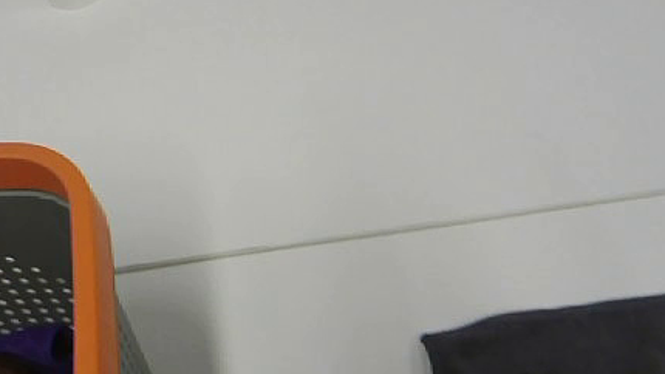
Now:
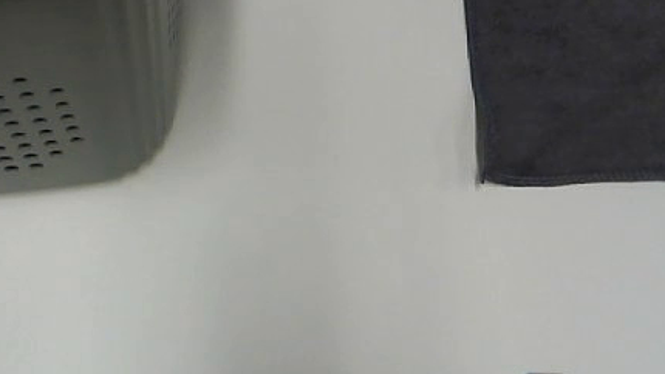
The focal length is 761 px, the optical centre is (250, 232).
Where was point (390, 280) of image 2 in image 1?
out of view
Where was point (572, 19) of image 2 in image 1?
out of view
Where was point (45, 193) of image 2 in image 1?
out of view
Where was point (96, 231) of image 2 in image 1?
out of view
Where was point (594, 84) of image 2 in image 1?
out of view
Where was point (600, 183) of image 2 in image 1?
out of view
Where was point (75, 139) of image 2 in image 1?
out of view
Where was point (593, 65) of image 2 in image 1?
out of view
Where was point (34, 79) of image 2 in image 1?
out of view
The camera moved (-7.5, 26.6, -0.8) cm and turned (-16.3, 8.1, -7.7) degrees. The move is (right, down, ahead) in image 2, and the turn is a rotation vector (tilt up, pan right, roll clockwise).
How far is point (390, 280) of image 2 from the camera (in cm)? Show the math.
Same point in image 1: out of view, so can't triangulate
Depth by eye ~ 36.1 cm
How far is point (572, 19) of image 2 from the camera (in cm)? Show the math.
Same point in image 1: out of view, so can't triangulate
Depth by eye ~ 41.3 cm
